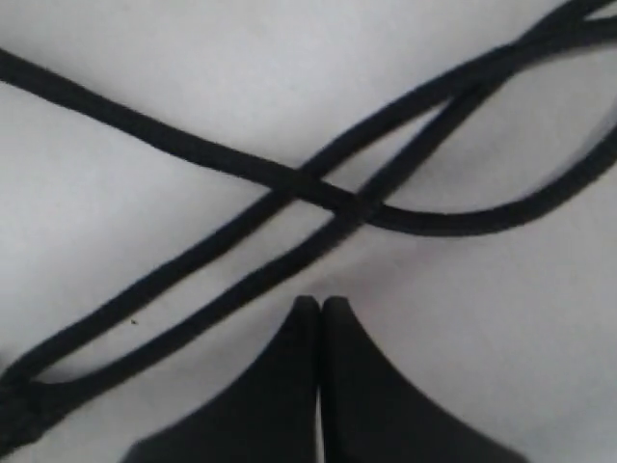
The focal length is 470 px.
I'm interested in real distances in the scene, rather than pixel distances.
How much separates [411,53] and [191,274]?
0.280 ft

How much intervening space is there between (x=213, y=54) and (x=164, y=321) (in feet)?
0.25

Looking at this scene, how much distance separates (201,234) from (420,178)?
6.3 centimetres

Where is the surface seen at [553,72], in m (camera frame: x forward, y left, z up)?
(0.130, -0.067, 0.038)

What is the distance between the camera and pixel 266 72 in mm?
127

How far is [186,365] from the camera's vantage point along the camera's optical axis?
0.449ft

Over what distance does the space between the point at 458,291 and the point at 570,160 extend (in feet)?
0.16

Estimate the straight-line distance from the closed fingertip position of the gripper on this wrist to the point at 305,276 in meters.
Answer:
0.02

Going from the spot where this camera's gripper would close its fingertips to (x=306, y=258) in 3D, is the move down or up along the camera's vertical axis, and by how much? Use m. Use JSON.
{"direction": "up", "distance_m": 0.021}

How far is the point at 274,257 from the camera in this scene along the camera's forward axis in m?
0.13

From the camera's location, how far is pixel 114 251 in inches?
5.20

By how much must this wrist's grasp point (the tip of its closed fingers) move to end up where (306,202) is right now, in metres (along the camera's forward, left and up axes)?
(0.012, 0.002, 0.036)

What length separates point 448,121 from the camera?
0.416 feet

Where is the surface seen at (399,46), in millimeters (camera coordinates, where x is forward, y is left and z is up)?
(128, -25, 44)

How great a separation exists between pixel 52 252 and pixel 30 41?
0.182 feet

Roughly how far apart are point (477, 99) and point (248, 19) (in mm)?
64

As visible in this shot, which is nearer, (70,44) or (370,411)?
(370,411)

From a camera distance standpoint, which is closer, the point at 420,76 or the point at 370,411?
the point at 370,411

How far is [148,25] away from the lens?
0.409ft

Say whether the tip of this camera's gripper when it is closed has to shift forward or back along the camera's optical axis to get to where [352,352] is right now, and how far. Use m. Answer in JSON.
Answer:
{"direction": "back", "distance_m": 0.032}

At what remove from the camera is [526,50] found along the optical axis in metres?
0.12

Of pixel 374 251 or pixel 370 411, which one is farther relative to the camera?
pixel 374 251

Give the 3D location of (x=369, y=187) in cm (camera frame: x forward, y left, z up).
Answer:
(12.8, -1.7, 0.6)

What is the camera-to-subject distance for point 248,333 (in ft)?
0.45

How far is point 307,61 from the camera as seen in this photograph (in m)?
0.13
